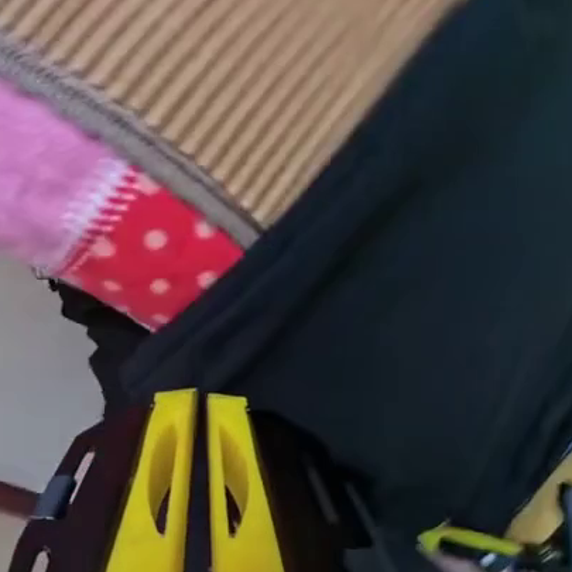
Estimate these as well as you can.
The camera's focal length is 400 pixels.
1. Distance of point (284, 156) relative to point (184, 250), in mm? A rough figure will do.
73 mm
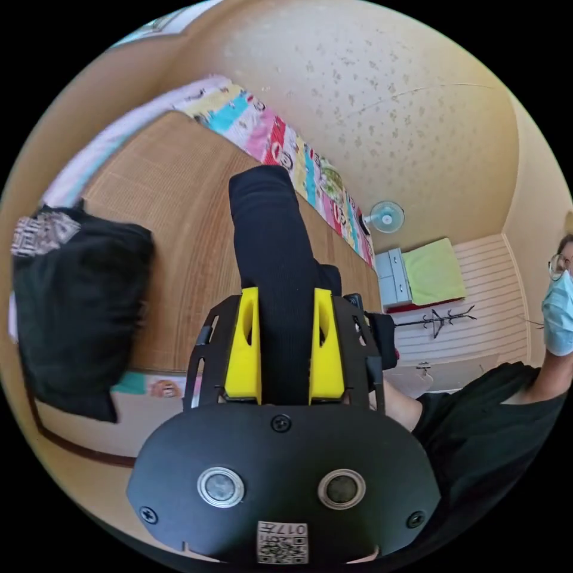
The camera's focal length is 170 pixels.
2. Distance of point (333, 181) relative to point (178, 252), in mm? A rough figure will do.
1387 mm
